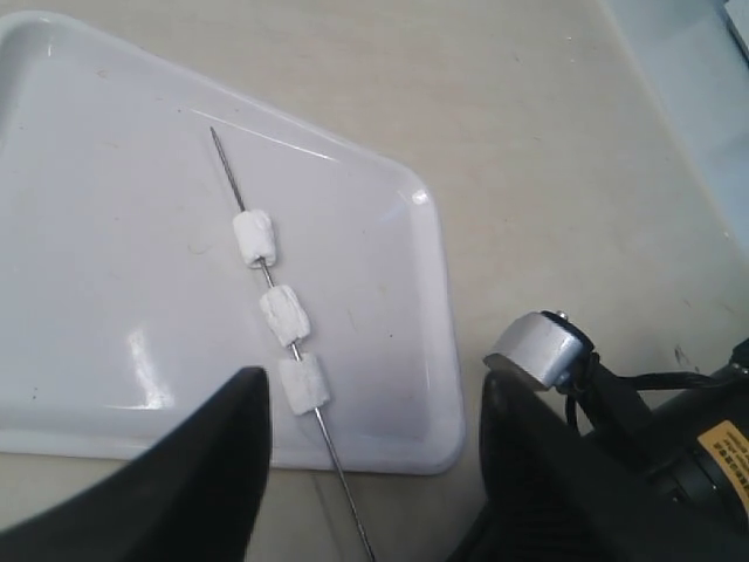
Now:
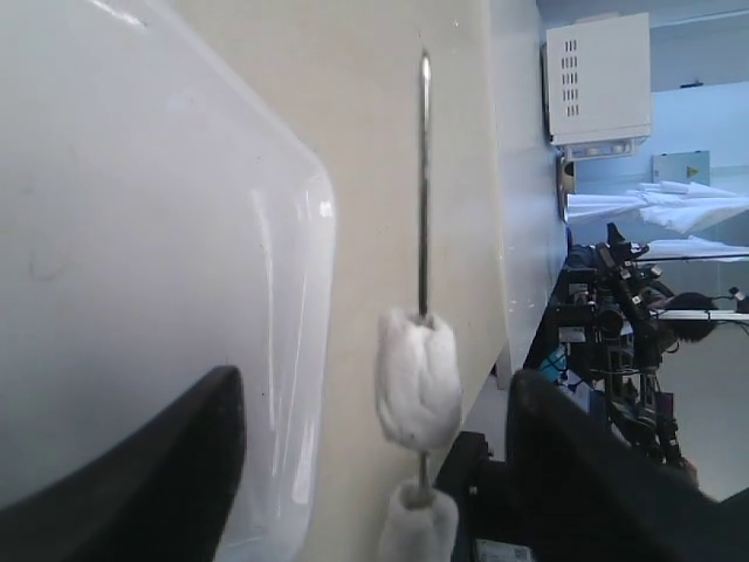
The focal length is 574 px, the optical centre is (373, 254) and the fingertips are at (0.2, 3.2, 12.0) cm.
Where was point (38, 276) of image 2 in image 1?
[194, 252]
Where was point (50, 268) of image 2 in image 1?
[202, 246]
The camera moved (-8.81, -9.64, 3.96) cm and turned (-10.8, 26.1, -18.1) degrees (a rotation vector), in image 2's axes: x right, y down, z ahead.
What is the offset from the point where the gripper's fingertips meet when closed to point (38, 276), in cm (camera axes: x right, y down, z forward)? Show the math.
Same point in image 1: (194, 252)
Lens distortion: small
With the camera's turn undone = (194, 252) rotated by (10.8, -26.1, 18.1) degrees = (-144, -3)
Shift in y = -3 - 276 = -279 px
Pixels from centre = -3 - 254 = -257 px
Depth = (focal length × move down - pixels from centre × move ahead) / shift = (574 × (-9.64) - (-257) × 3.96) / (-279) = (-5533.36 - (-1017.72)) / (-279) = -4515.64 / (-279) = 16.2 cm
Right of the camera ≈ -9.3 cm
Down from the camera ≈ 0.6 cm
From the fingertips = (right, down, depth) - fingertips = (-9.3, 0.6, 16.2) - (0.2, 3.2, 12.0) = (-9.5, -2.6, 4.2) cm
Would the fingertips close on that exact spot? no
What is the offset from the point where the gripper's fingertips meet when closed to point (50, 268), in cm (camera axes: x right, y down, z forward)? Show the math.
Same point in image 1: (202, 246)
Lens distortion: small
With the camera's turn undone = (202, 246) rotated by (10.8, -26.1, 18.1) degrees = (-128, -6)
Shift in y = -6 - 268 = -274 px
Pixels from centre = -6 - 254 = -260 px
Depth = (focal length × move down - pixels from centre × move ahead) / shift = (574 × (-9.64) - (-260) × 3.96) / (-274) = (-5533.36 - (-1029.6)) / (-274) = -4503.76 / (-274) = 16.4 cm
Right of the camera = (x - centre x) × depth / focal length = (50 - 373) × 16.4 / 574 = -9.2 cm
Down from the camera = (y - centre y) × depth / focal length = (268 - 254) × 16.4 / 574 = 0.4 cm
From the fingertips = (right, down, depth) - fingertips = (-9.2, 0.4, 16.4) - (0.2, 3.2, 12.0) = (-9.4, -2.8, 4.4) cm
Would the fingertips close on that exact spot? no
